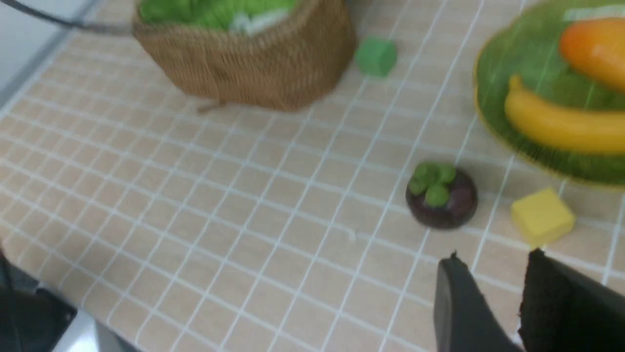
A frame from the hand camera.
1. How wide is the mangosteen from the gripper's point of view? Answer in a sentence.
For the mangosteen, the width is 0.062 meters.
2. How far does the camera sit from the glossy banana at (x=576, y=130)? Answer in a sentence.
The glossy banana at (x=576, y=130) appears at a camera distance of 0.391 meters.
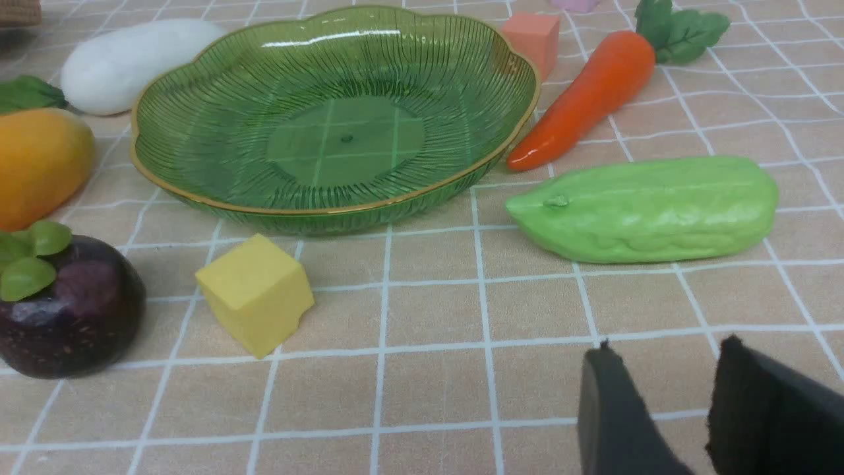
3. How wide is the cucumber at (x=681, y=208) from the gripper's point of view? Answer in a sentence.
For the cucumber at (x=681, y=208), the width is 0.049 meters.
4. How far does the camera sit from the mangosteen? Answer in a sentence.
The mangosteen appears at a camera distance of 0.246 meters.
